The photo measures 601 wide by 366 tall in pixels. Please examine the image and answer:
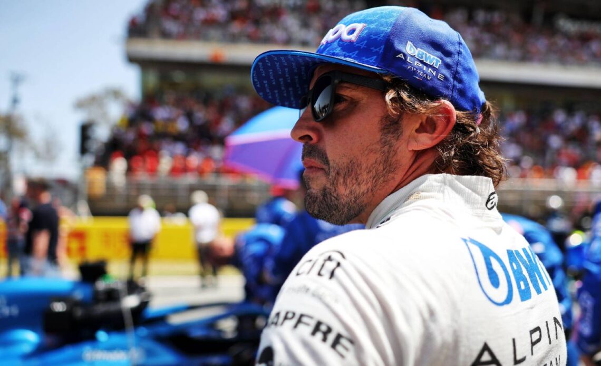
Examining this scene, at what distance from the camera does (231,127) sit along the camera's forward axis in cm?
2203

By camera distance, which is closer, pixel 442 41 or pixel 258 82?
pixel 442 41

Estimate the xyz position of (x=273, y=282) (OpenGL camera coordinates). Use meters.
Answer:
(-0.18, -0.69, -3.64)

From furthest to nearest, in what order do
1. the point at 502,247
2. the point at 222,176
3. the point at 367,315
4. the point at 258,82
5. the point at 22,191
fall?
the point at 222,176
the point at 22,191
the point at 258,82
the point at 502,247
the point at 367,315

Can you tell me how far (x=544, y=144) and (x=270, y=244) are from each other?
79.2ft

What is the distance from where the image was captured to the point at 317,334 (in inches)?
30.5

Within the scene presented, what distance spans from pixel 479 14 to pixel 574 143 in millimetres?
9969

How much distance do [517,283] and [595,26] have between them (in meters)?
40.6

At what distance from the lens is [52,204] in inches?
301

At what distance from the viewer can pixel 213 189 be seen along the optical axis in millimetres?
15086

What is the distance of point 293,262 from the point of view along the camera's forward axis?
135 inches

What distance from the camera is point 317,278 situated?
2.73 ft

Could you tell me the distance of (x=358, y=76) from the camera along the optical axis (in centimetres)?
121

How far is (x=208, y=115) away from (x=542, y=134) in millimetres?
16266

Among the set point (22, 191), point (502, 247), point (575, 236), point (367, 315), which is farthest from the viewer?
point (22, 191)

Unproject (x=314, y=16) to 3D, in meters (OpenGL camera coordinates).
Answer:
(0.74, 8.47, -26.88)

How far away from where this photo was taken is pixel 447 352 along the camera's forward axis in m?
0.84

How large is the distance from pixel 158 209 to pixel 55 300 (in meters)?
11.5

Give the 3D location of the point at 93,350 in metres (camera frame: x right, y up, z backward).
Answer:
(-1.46, -1.17, -3.70)

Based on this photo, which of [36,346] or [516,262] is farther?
[36,346]

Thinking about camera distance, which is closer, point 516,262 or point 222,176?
point 516,262

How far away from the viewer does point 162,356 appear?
380 centimetres

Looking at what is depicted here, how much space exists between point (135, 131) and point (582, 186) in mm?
16009
